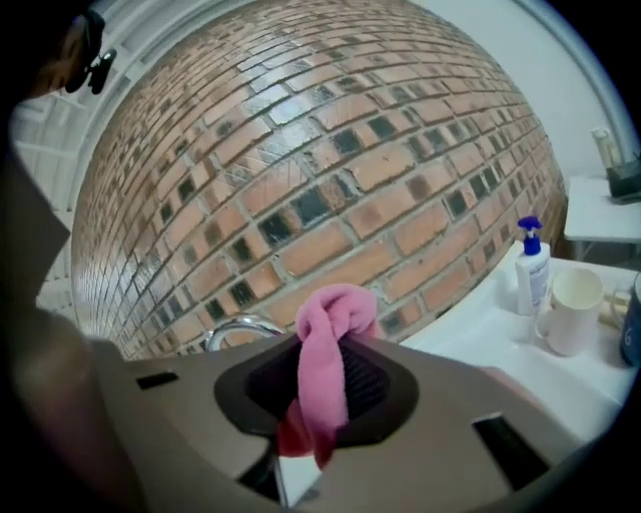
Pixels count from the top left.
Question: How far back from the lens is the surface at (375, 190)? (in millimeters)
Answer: 222 mm

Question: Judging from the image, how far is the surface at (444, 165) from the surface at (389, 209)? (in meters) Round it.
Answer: 0.15 m

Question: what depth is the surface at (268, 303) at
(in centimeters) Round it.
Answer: 25 cm

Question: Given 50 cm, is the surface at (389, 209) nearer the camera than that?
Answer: yes

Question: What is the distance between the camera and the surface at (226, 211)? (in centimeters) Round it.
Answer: 23 cm

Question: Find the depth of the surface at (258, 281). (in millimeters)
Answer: 245 mm

